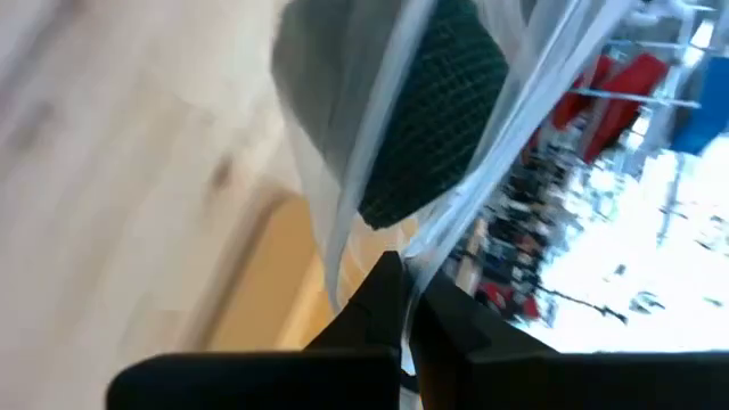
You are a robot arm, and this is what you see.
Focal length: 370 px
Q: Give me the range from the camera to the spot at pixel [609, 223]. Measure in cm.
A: Approximately 353.3 centimeters.
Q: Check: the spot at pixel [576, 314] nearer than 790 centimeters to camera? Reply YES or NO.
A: YES
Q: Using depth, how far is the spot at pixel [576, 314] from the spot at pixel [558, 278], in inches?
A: They're about 14.8 inches apart.
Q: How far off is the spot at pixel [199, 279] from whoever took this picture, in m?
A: Around 0.292 meters.
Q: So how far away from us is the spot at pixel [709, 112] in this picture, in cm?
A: I'd estimate 226.9 centimeters.
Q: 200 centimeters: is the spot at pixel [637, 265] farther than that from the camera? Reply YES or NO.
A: YES
